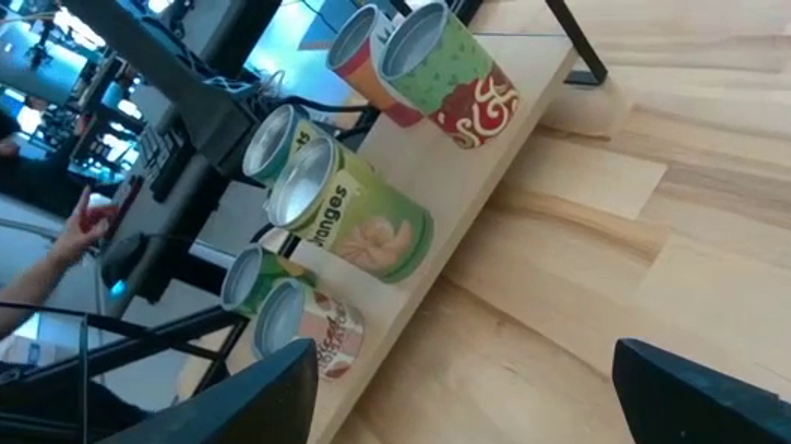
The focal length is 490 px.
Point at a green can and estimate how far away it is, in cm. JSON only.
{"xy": [258, 267], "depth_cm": 40.9}
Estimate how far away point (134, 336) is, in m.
0.464
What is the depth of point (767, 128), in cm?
27.5
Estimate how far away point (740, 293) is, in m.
0.251
